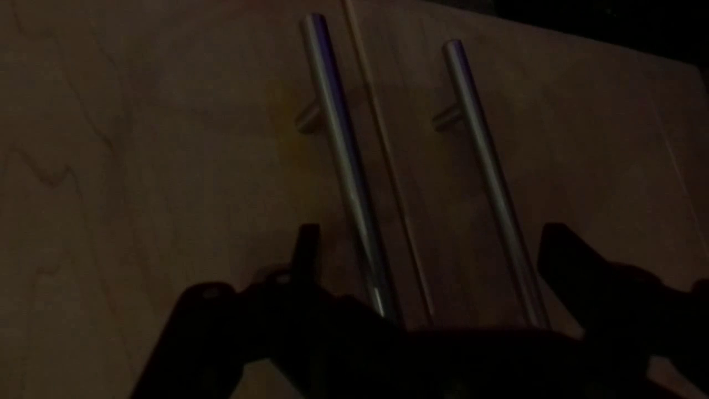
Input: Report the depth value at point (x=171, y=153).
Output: I'd say 15.1 cm.
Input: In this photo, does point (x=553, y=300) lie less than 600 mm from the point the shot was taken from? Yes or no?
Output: Yes.
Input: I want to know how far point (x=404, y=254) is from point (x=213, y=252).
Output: 9.3 cm
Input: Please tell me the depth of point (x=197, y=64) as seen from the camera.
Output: I'd estimate 16.6 cm.
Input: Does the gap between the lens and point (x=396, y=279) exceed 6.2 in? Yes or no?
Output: Yes.
